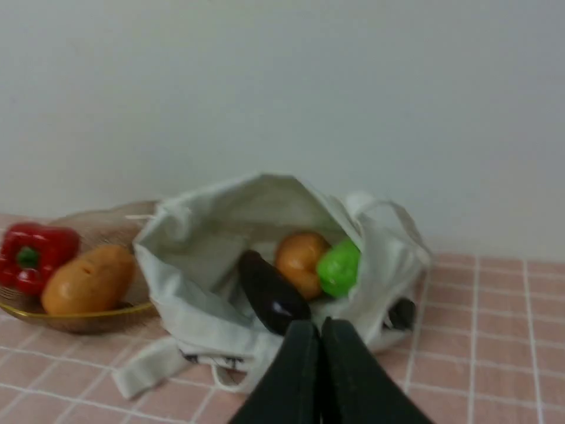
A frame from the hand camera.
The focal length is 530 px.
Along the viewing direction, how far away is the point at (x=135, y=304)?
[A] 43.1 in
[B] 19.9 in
B
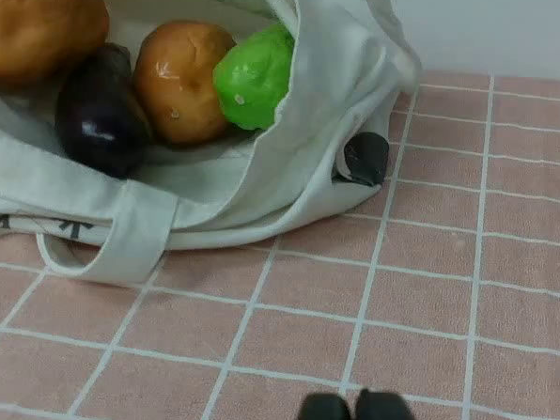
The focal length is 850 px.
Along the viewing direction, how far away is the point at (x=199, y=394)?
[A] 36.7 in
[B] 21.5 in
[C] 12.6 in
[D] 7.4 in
C
